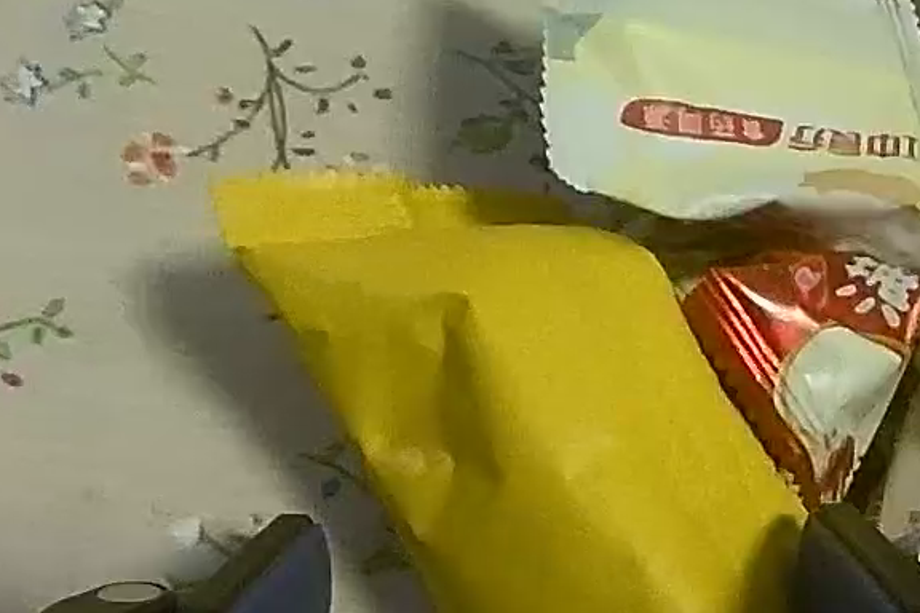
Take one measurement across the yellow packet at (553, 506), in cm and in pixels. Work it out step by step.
Real span ≈ 4.6 cm
Endpoints: (420, 576), (736, 412)
Apparent span = √((736 − 420)² + (576 − 412)²) = 356 px
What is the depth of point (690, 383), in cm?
15.5
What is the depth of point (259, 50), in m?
0.218
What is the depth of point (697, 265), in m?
0.182
